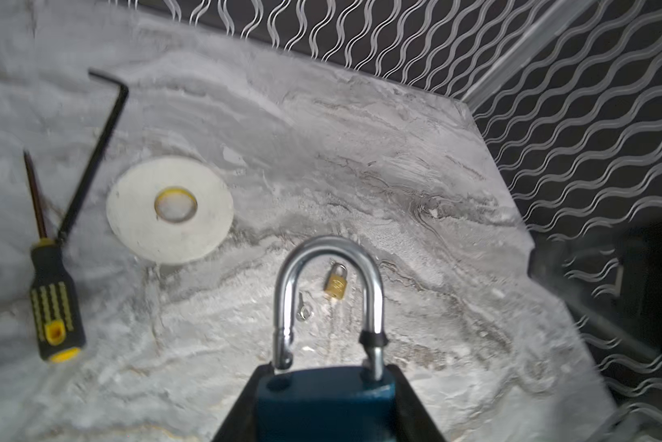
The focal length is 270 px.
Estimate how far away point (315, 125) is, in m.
0.456
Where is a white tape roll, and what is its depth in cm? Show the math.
Location: (169, 209)
Endpoints: (134, 252), (206, 167)
Apparent size = √((206 - 134)² + (252 - 167)²) = 111 px
Real size ≈ 11.6 cm
Distance from the camera = focal length · real size / apparent size = 270 · 11.6 / 111 = 28.2 cm
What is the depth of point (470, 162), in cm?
64.0
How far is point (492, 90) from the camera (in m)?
0.739
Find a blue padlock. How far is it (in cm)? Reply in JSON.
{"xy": [325, 423], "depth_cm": 6.8}
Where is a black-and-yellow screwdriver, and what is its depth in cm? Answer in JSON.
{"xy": [54, 303], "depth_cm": 21.2}
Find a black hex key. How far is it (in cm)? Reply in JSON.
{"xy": [94, 157], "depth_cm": 28.6}
